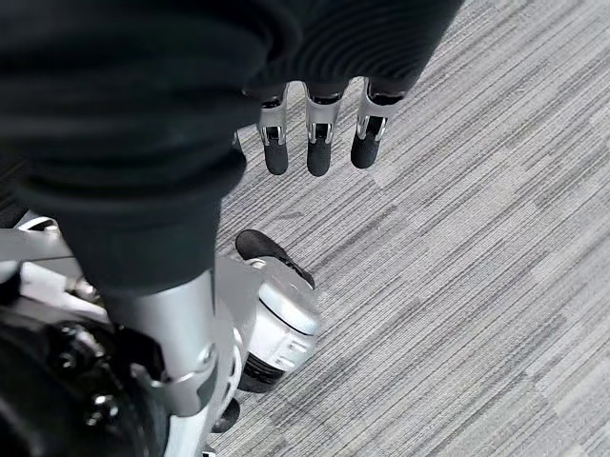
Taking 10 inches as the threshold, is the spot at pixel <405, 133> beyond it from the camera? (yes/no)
yes
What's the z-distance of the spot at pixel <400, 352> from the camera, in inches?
I'd say 22.8 inches.
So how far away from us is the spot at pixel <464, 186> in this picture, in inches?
The camera is 24.2 inches from the spot at pixel <464, 186>.
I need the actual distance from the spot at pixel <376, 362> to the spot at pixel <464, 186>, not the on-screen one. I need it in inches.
Approximately 15.5 inches.
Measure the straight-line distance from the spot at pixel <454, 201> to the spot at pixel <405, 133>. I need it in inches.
About 6.6 inches.
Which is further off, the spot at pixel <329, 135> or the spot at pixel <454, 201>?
My answer is the spot at pixel <454, 201>.
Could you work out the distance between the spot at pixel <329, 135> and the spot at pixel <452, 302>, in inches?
That's roughly 21.2 inches.
